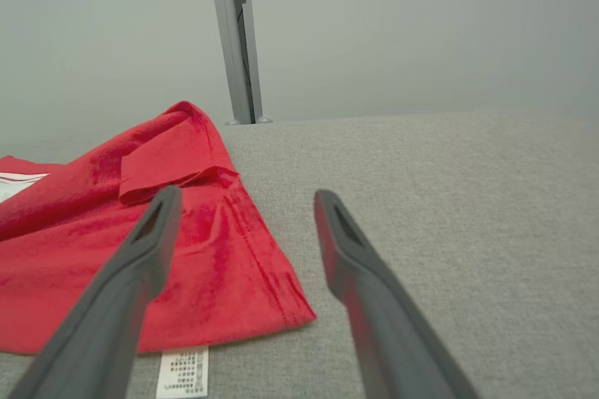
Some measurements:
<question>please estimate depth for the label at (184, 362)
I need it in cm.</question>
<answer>17.2</answer>
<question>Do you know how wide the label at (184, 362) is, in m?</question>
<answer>0.024</answer>
